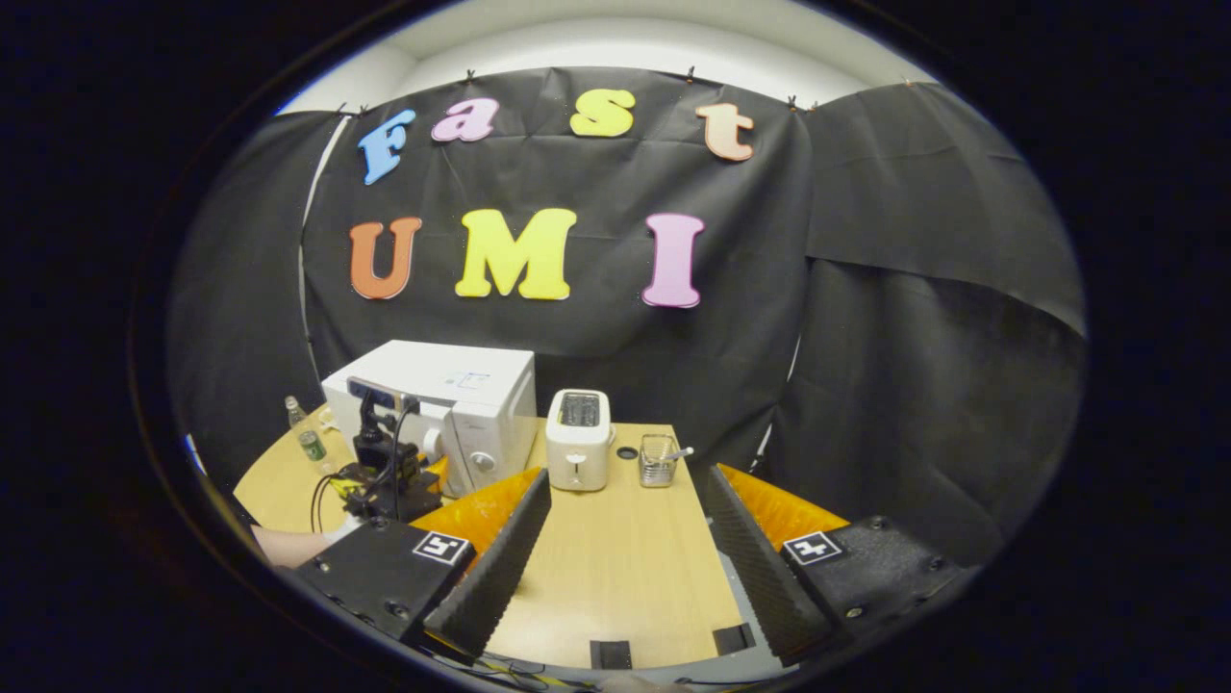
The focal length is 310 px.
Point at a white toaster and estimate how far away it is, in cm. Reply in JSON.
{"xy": [579, 415], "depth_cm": 61.4}
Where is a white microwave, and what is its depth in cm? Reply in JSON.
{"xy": [472, 424], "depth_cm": 42.8}
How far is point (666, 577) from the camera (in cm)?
37.1
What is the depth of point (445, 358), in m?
0.60
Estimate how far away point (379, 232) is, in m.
0.71
